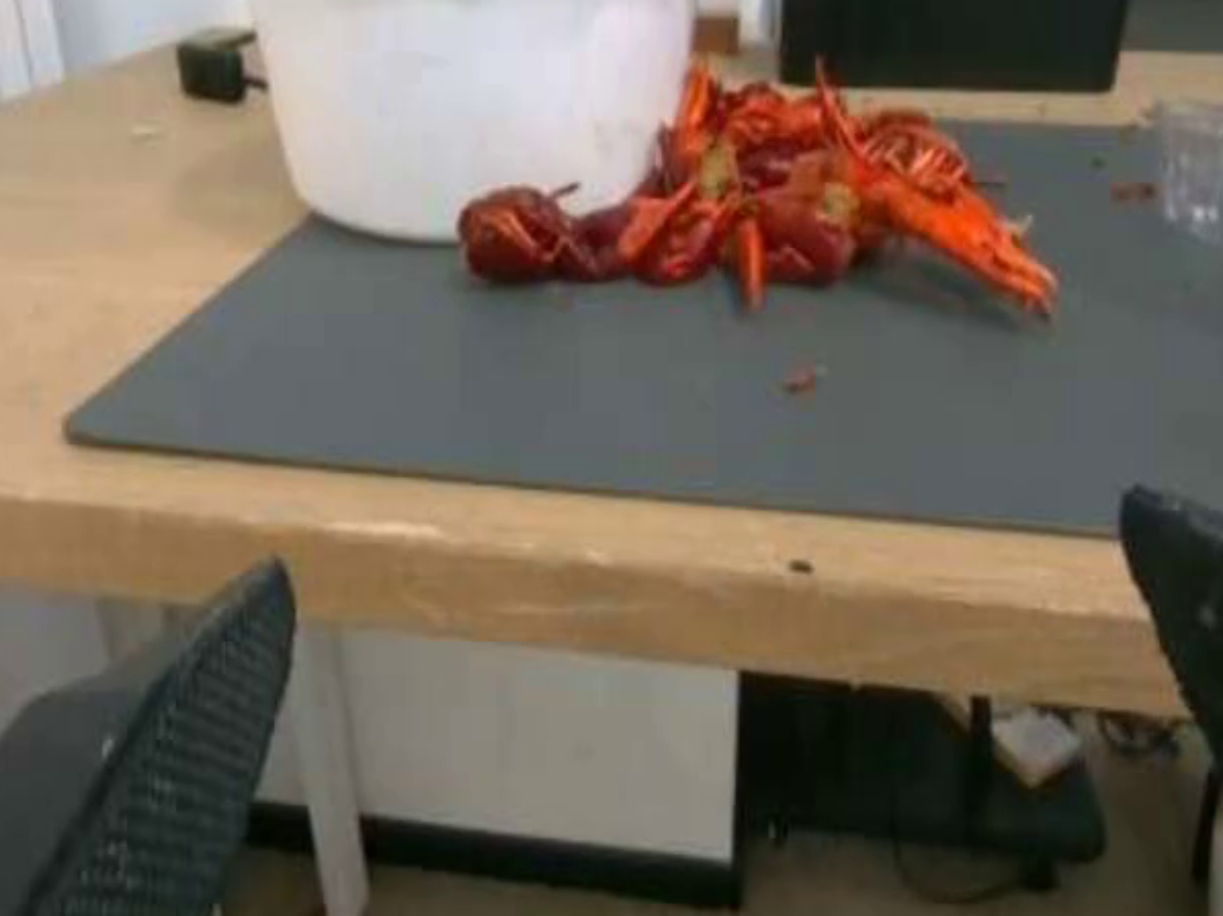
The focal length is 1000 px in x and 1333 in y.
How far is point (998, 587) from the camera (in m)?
0.25
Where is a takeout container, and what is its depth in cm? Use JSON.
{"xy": [466, 44], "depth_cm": 39.2}
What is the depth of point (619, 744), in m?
1.14
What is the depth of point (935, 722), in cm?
130.1
